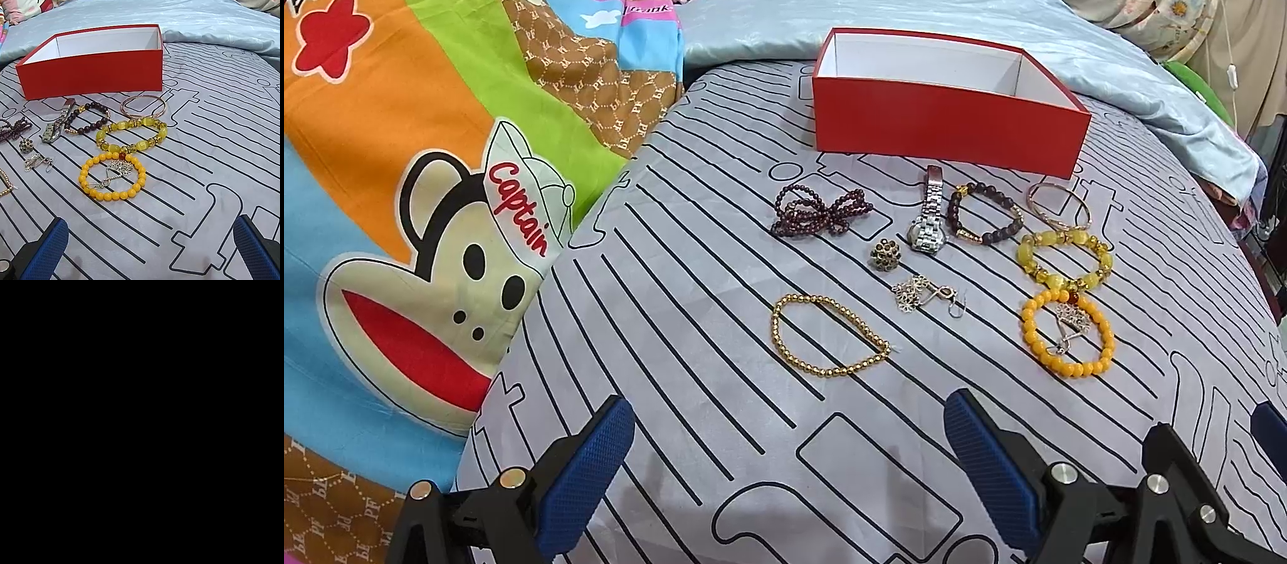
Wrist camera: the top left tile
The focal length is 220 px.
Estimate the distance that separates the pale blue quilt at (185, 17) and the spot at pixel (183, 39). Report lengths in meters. 0.198 meters.
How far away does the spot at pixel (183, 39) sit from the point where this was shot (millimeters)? 495 millimeters.
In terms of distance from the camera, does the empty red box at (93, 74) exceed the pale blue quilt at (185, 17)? No.
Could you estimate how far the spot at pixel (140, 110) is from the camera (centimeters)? 29.1 centimeters.
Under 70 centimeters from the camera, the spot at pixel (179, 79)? Yes.
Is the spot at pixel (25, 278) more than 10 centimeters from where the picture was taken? No.
